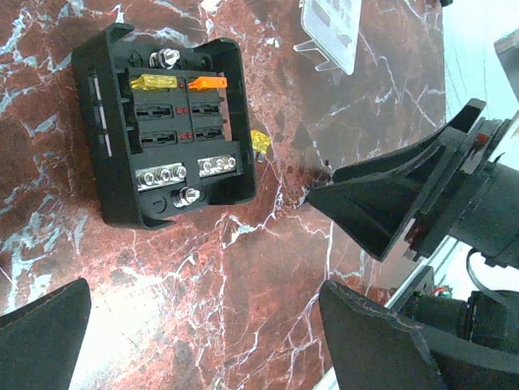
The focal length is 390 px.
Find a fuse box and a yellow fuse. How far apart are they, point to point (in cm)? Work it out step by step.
Fuse box: pixel (166, 110), depth ~ 18.5 cm
Yellow fuse: pixel (148, 81), depth ~ 16.7 cm
Gap in the image plane ~ 0.9 cm
Depth gap = 18.5 - 16.7 = 1.8 cm
Total distance = sqrt(gap in the image plane**2 + depth gap**2) = sqrt(0.9**2 + 1.8**2) = 2.0 cm
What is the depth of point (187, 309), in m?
0.24
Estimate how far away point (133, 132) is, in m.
0.18
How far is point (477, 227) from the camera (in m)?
0.25
